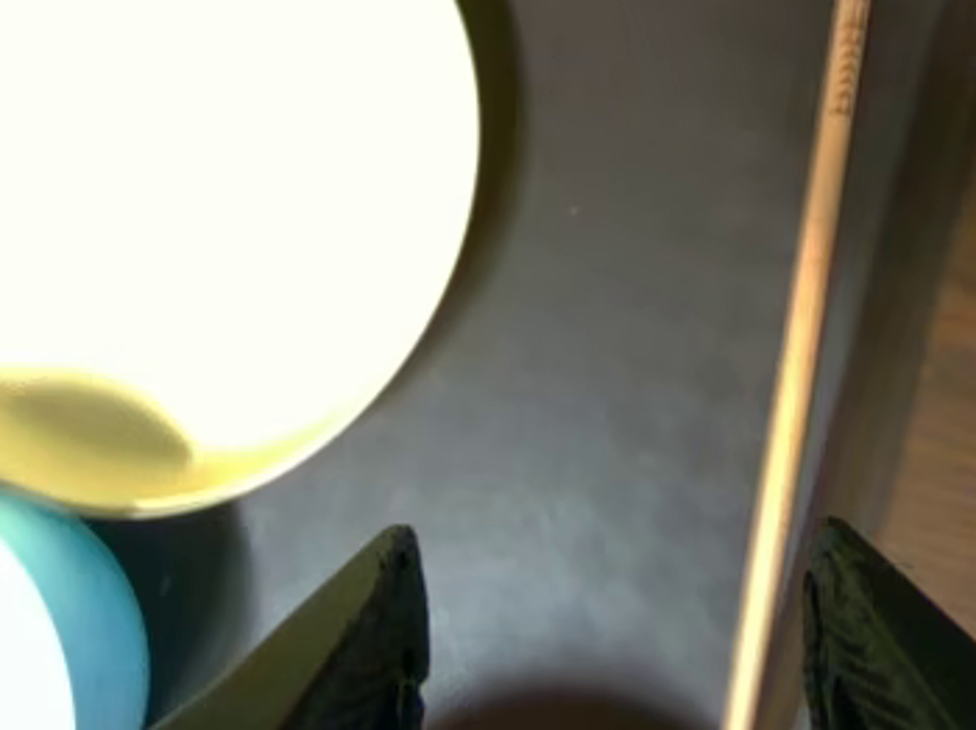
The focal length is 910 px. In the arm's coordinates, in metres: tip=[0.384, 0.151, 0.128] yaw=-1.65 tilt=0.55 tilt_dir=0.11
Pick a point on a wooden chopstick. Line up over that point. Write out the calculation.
Wooden chopstick: at (810, 274)
Where the gripper would land: (659, 468)
Offset right in the picture: about 0.037 m
Offset up in the picture: about 0.048 m
Picture right, in the arm's axes = (cos(yaw), sin(yaw)) = (cos(-1.65), sin(-1.65)) = (-0.079, -0.997)
Picture up, in the arm's axes = (-sin(yaw), cos(yaw)) = (0.997, -0.079)
Move = offset right * picture right + offset up * picture up = 0.037 * (-0.079, -0.997) + 0.048 * (0.997, -0.079) = (0.045, -0.041) m
Target = tip + move = (0.384, 0.151) + (0.045, -0.041) = (0.429, 0.110) m
Distance to move = sqrt(0.045^2 + (-0.041)^2) = 0.061 m
Lined up to begin with (within 0.02 m)? 0.061 >= 0.02, so no
